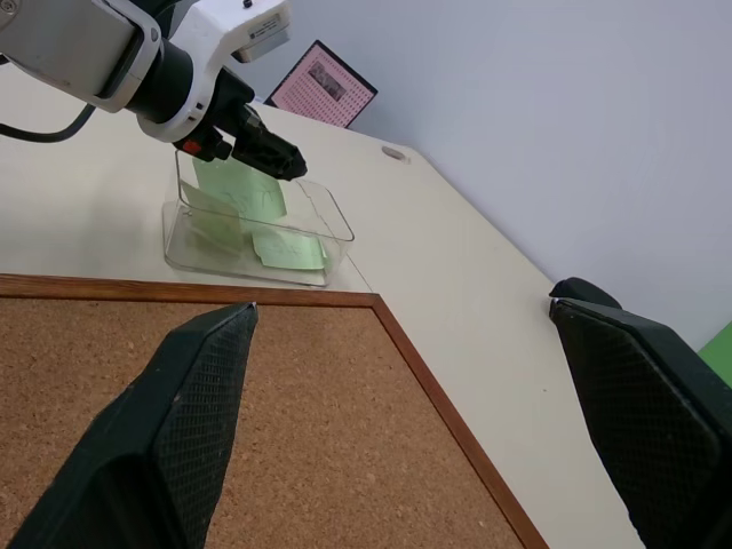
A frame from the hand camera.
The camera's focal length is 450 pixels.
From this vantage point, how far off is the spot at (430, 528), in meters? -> ~0.250 m
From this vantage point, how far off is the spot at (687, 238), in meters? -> ~0.573 m
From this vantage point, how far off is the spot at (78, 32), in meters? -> ~0.207 m
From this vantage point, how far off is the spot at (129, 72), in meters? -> ~0.228 m
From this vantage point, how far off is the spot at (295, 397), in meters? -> ~0.281 m
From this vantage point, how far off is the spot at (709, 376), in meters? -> ~0.064 m
